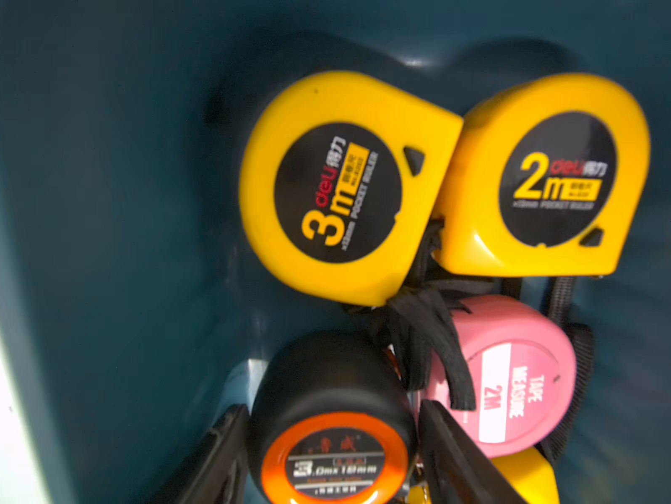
Prompt: Please tell me whether the spot at 154,451 or the pink tape measure at 521,383 is farther from the camera.
Response: pink tape measure at 521,383

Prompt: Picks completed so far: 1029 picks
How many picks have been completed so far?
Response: So far, 1029 picks have been completed.

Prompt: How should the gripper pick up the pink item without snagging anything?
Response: Grip its case, avoiding the straps.

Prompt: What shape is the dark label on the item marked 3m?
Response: The dark label is round.

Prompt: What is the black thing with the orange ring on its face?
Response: It is a tape measure.

